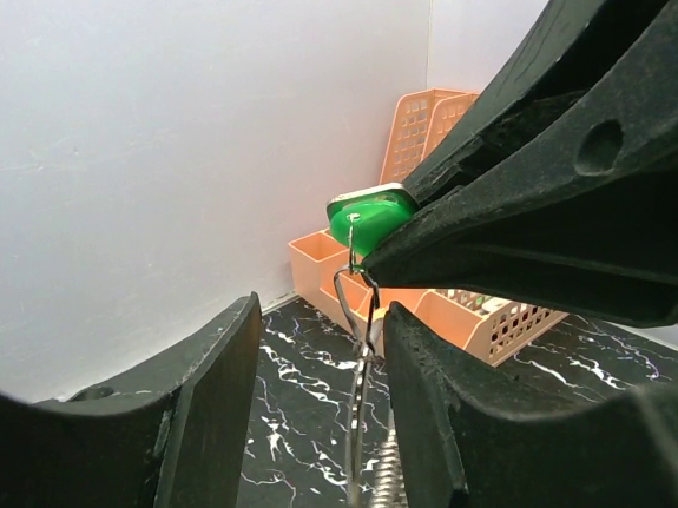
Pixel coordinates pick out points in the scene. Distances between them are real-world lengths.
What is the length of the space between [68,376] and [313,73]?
1.735 ft

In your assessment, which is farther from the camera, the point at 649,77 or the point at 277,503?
the point at 277,503

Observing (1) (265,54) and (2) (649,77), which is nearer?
(2) (649,77)

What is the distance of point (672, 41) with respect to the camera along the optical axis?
0.215 ft

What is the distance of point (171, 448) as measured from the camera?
67 mm

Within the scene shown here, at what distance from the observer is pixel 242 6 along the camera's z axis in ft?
1.902

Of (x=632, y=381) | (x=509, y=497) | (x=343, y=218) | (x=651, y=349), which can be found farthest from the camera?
(x=651, y=349)

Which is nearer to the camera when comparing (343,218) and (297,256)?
(343,218)

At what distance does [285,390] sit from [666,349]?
0.479 metres

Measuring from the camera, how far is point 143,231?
23.21 inches

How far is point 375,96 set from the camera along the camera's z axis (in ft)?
2.476

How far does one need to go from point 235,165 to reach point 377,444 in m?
0.409

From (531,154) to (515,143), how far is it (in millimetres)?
17

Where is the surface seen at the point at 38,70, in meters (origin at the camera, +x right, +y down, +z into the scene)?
(-0.317, -0.194, 0.472)

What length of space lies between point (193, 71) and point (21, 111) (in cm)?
19.8

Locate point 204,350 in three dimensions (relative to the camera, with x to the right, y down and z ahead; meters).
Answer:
(-0.029, 0.021, 0.098)

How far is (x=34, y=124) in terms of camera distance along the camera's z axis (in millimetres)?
483

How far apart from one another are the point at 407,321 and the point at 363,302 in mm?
513

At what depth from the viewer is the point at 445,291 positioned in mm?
602

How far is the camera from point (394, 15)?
2.360 ft

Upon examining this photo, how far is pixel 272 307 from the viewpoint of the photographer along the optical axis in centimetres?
72.6

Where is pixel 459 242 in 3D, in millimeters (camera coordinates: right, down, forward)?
(30, -3, 115)

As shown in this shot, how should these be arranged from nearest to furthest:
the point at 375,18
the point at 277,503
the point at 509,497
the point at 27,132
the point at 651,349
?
the point at 509,497 → the point at 277,503 → the point at 27,132 → the point at 651,349 → the point at 375,18
